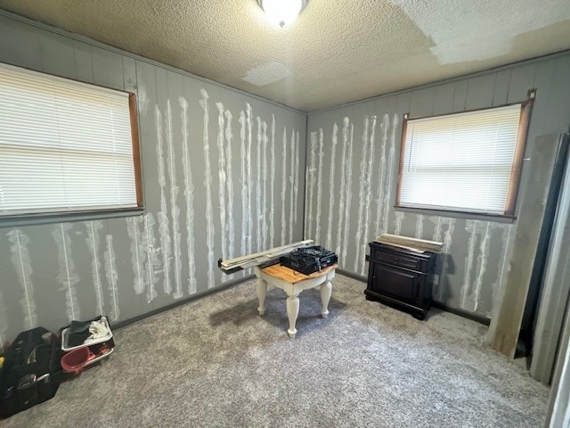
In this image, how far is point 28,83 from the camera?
1591mm

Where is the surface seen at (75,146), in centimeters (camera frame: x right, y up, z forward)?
(-168, 54, 180)

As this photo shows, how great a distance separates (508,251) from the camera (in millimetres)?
1908

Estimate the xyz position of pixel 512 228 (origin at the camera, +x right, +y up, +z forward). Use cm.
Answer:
(216, -14, 212)

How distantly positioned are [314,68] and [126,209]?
2.24 m

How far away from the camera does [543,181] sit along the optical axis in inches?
68.5

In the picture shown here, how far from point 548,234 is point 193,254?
3.37m

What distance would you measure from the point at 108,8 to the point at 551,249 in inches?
144

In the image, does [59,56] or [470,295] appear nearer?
[59,56]

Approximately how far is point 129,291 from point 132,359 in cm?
65

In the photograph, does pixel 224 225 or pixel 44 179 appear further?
pixel 224 225

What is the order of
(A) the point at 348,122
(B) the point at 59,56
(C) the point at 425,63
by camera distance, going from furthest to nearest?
1. (A) the point at 348,122
2. (C) the point at 425,63
3. (B) the point at 59,56

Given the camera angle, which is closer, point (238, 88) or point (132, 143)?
point (132, 143)

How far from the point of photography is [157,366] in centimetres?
170

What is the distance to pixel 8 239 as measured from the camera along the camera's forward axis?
1604 mm

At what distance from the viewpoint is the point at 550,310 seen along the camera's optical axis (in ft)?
5.21

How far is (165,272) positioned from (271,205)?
5.29 ft

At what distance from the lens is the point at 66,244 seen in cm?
183

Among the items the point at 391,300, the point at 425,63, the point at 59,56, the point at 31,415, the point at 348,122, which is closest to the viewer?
the point at 31,415

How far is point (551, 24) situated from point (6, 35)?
3.64 m

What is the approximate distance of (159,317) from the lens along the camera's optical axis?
2.31 meters

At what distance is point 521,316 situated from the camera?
1.81 meters

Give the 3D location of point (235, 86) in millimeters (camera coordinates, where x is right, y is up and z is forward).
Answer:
(-589, 1512, 2666)
